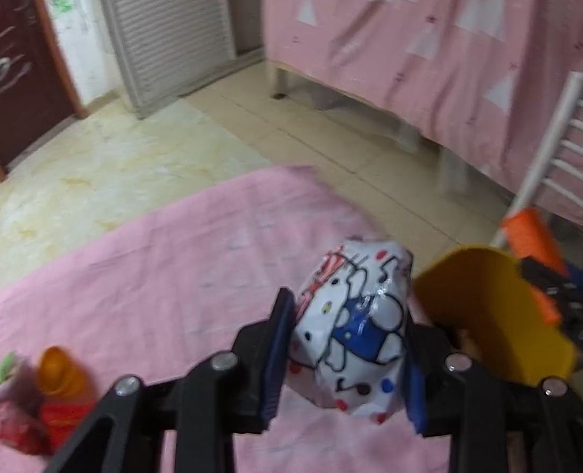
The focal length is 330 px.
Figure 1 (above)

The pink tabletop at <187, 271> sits 25.7 centimeters from the camera.
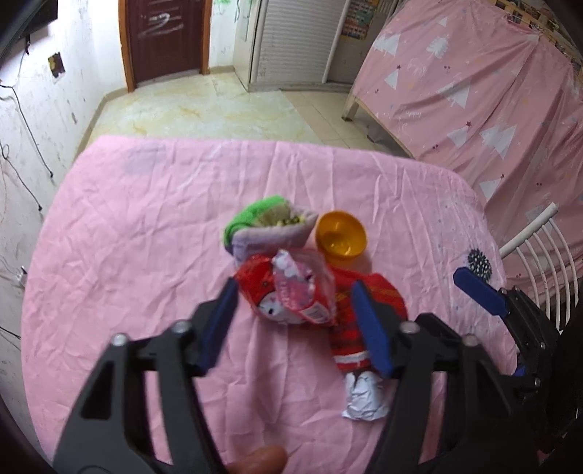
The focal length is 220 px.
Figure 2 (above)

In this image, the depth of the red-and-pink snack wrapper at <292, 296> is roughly 11.0 centimeters.
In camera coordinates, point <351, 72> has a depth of 189.0 centimeters.
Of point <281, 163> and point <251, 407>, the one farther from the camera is point <281, 163>.
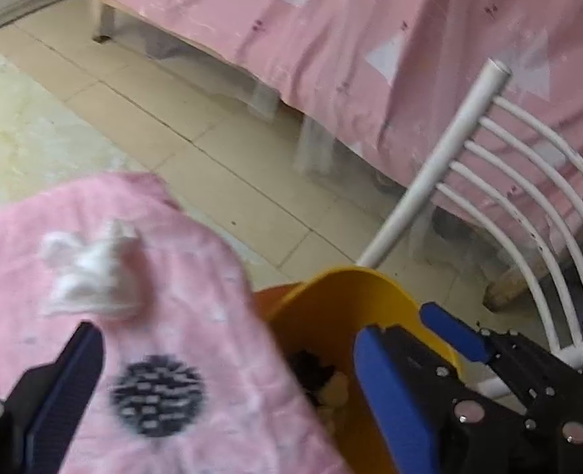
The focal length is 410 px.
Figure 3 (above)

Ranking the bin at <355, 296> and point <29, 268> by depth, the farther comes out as the bin at <355, 296>.
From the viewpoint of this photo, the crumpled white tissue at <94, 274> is 20.7 centimeters away.
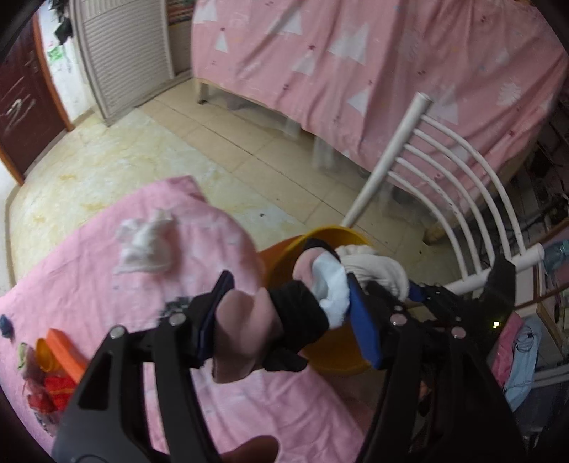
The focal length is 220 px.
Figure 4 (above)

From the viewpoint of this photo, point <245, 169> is 121.3 centimeters away.
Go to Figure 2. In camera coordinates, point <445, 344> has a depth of 6.6 centimeters.
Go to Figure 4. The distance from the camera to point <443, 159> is 80.2 centimeters.
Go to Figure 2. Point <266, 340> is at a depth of 13.4 centimeters.
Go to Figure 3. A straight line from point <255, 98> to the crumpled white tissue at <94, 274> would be 115.5 centimeters long.
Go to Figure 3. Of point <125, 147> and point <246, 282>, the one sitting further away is point <125, 147>.
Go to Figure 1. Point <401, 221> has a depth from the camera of 119.9 centimeters.
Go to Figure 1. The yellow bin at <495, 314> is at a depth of 41.3 centimeters.
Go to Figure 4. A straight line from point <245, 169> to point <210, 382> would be 117.4 centimeters long.
